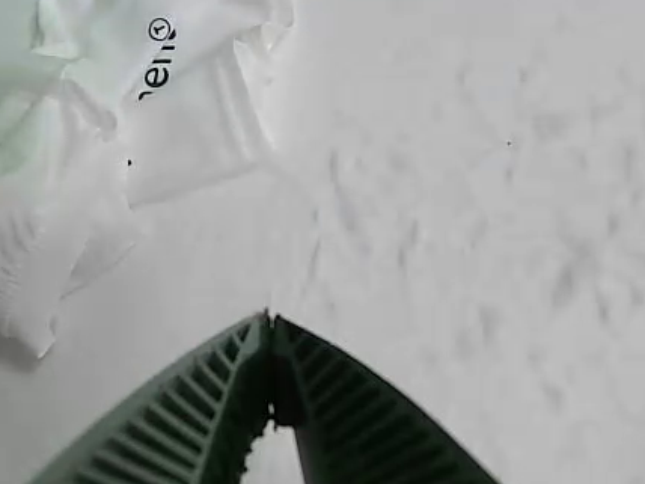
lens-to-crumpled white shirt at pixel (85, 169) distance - 12.4in
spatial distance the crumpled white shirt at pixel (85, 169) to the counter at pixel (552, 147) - 8.5in
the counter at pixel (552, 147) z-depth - 12.3in
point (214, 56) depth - 12.9in
